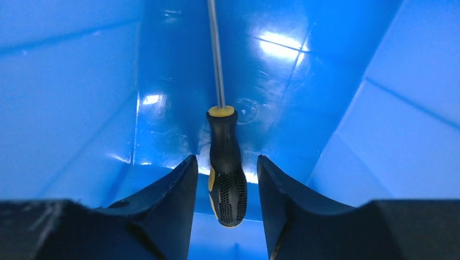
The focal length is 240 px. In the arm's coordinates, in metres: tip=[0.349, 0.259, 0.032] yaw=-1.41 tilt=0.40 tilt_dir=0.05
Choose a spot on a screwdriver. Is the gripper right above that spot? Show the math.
Screwdriver: pixel (227, 183)
Where the gripper would land: (228, 160)
Error right in the image ~ -0.001 m
Error up in the image ~ -0.010 m
Image right, in the arm's axes = (cos(yaw), sin(yaw)) = (cos(-1.41), sin(-1.41)) = (0.160, -0.987)
Image up, in the arm's axes = (-sin(yaw), cos(yaw)) = (0.987, 0.160)
Move = error right * image right + error up * image up = -0.001 * (0.160, -0.987) + (-0.010) * (0.987, 0.160) = (-0.010, -0.001) m
New position = tip + move = (0.349, 0.259) + (-0.010, -0.001) = (0.339, 0.258) m
Distance to move = sqrt((-0.010)**2 + (-0.001)**2) = 0.010 m
Lined up (within 0.02 m)? 0.010 < 0.02, so yes
